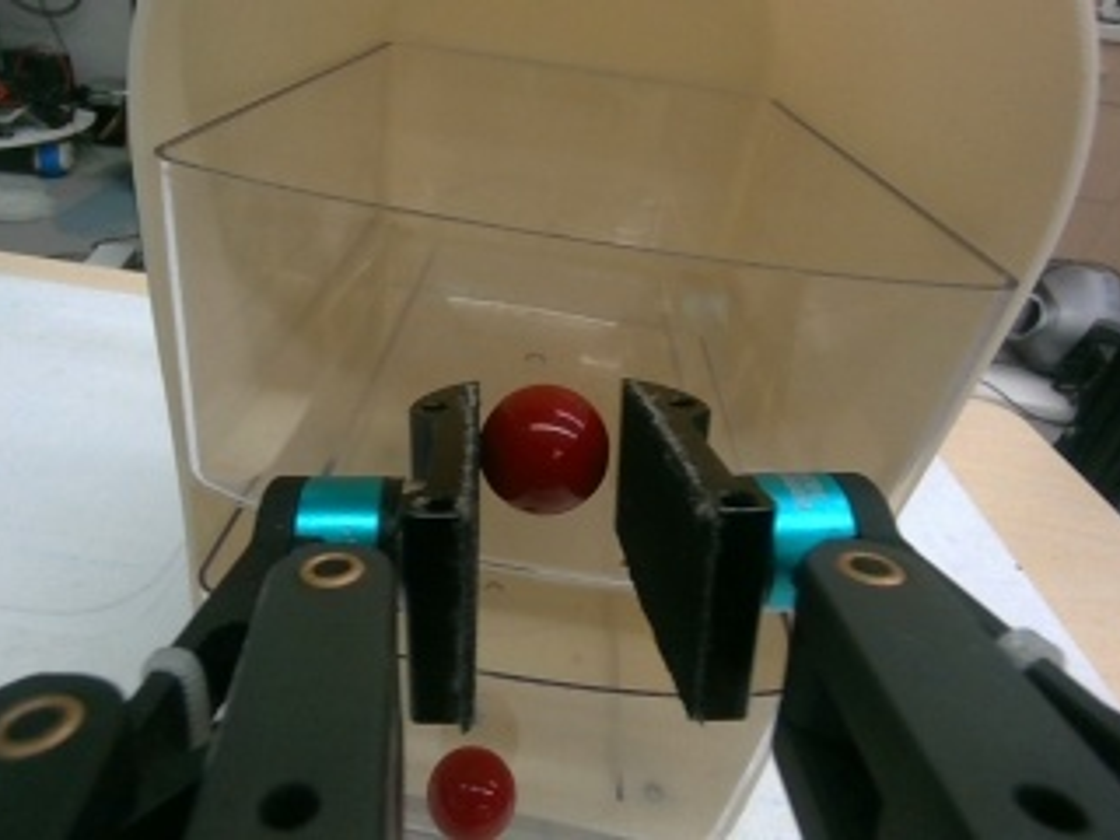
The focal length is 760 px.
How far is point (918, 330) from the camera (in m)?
0.121
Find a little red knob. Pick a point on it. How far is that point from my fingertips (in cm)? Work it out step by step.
Where the fingertips would meet: pixel (531, 463), depth ≈ 11.2 cm
Little red knob: pixel (540, 428), depth ≈ 10.5 cm
Forward = object depth − fingertip depth = 10.5 − 11.2 = -0.7 cm
Right of the fingertips ≈ 0.1 cm
Down from the fingertips ≈ -0.5 cm
Distance = √(forward² + right² + down²) = √((-0.7)² + 0.1² + (-0.5)²) = 0.9 cm
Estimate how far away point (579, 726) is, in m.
0.206
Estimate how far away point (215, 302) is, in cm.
13.3
